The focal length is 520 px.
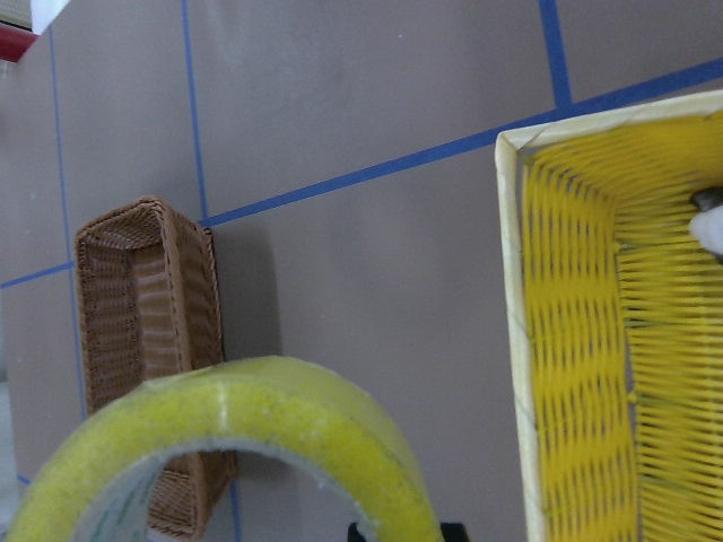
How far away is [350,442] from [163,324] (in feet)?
1.891

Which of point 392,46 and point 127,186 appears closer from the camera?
point 392,46

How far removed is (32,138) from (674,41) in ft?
3.244

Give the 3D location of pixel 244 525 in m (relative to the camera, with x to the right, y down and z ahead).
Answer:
(-0.128, 0.280, 0.567)

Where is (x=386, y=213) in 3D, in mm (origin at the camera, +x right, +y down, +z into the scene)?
(21, -45, 426)

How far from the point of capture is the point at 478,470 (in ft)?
1.242

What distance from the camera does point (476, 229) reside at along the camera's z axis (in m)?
0.372

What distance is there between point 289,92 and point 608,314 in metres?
0.349

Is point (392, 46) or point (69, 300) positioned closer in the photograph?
point (392, 46)

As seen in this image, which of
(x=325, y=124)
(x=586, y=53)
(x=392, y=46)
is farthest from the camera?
(x=325, y=124)

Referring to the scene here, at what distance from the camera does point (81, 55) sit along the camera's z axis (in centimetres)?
79.6

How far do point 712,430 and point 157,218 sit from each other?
1.589 feet

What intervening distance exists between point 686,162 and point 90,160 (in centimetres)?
78.4

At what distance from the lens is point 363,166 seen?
1.448 feet

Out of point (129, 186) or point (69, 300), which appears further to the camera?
point (69, 300)

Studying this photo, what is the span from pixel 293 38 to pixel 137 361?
43.2cm

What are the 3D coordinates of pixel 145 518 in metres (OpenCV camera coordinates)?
(-0.059, 0.069, 0.142)

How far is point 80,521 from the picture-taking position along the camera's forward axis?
10.9 cm

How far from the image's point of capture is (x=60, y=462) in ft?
0.364

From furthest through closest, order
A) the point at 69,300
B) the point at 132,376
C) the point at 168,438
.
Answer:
the point at 69,300 → the point at 132,376 → the point at 168,438

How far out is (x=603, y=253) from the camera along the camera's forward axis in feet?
0.984

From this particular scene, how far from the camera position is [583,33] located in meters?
0.316

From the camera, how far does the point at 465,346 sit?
38.2 cm
